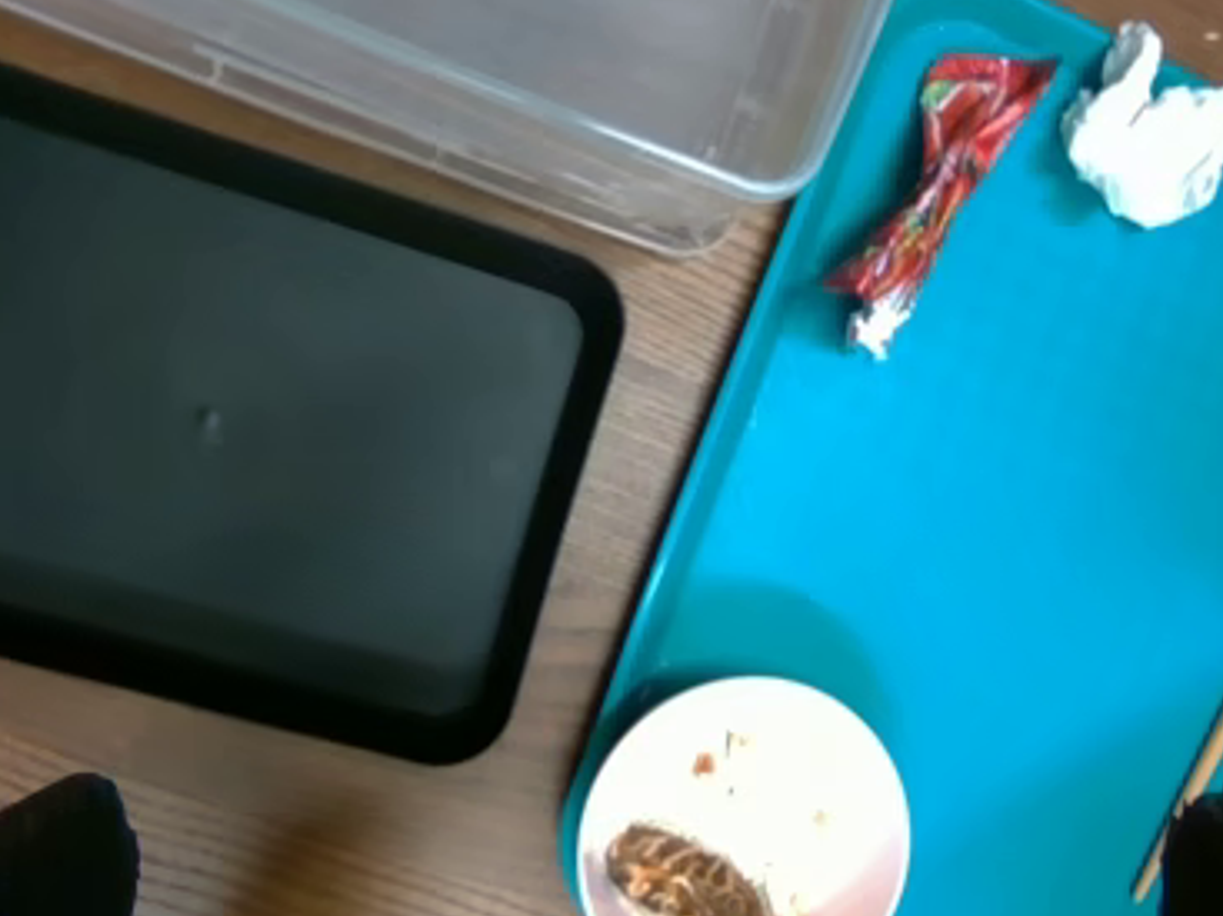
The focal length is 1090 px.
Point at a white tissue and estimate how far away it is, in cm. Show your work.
Position in the image: (1151, 141)
Endpoints: (1081, 93), (1222, 168)
Size in the image = sqrt((1222 - 1081)**2 + (168 - 93)**2) = 160 px
Actual size ~ 6.6 cm
Distance = focal length * actual size / size in the image = 1090 * 6.6 / 160 = 45.0 cm
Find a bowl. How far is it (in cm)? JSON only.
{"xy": [751, 767], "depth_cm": 41.2}
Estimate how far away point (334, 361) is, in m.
0.40
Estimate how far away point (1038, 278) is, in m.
0.45
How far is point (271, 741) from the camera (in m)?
0.40
